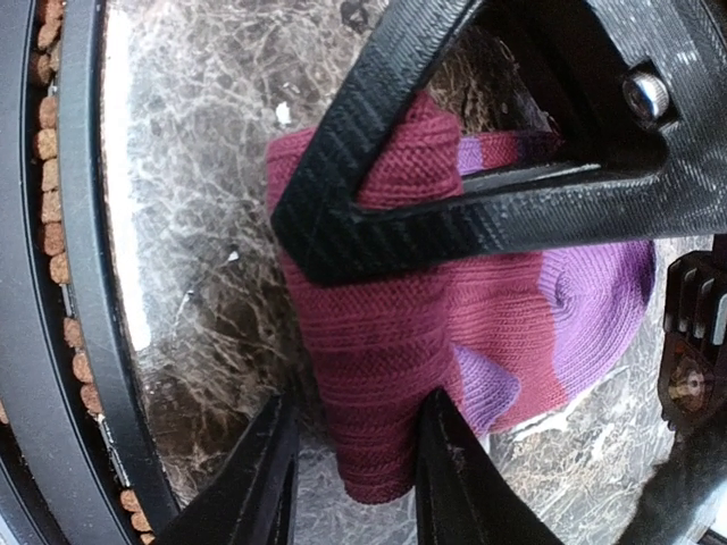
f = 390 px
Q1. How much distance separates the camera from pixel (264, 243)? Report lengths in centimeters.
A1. I'd say 8.5 centimeters.

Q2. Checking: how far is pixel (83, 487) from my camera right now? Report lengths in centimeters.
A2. Estimated at 7.6 centimeters.

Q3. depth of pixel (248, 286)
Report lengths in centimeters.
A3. Somewhere near 8.5 centimeters.

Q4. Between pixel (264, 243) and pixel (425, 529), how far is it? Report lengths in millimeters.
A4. I get 70 millimeters.

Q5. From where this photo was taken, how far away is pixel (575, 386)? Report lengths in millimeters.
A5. Approximately 106 millimeters.

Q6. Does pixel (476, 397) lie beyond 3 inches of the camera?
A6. yep

